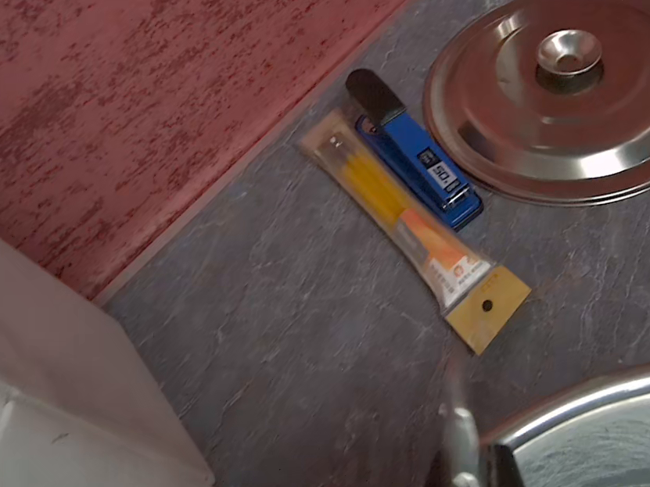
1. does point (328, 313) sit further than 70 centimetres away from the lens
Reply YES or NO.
NO
